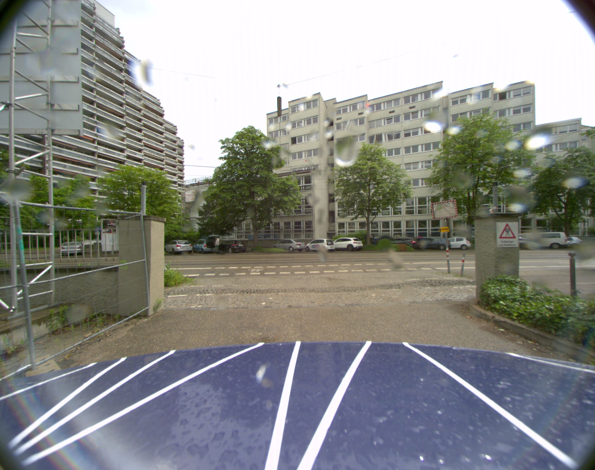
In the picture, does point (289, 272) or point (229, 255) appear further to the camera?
point (229, 255)

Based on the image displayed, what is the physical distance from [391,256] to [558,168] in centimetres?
2759

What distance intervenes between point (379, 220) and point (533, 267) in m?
25.1

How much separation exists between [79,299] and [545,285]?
12.7 meters

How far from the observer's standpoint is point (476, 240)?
4727mm

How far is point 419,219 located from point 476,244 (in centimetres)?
3309

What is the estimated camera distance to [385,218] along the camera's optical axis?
35743 millimetres

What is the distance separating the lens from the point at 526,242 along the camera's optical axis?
2434cm

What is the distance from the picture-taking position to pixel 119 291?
152 inches

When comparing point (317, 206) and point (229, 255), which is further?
point (317, 206)

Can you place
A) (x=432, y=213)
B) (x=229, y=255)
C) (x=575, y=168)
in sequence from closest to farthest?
(x=432, y=213) → (x=229, y=255) → (x=575, y=168)

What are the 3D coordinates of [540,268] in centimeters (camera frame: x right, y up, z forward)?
(1265, -163, 1094)

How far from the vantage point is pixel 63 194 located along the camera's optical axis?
33464mm

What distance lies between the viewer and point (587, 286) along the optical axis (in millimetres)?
6652

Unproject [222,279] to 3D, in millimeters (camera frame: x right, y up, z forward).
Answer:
(-3478, -1899, 9514)

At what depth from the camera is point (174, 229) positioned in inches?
1236

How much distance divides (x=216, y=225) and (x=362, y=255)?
18626 mm

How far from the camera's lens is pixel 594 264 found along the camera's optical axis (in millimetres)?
4915

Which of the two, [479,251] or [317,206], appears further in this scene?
[317,206]

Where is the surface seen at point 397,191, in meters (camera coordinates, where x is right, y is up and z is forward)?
(10.56, 4.88, 22.30)

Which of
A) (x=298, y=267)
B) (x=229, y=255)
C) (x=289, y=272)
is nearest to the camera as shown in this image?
(x=289, y=272)

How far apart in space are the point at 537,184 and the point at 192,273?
4057cm

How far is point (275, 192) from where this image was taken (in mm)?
28489
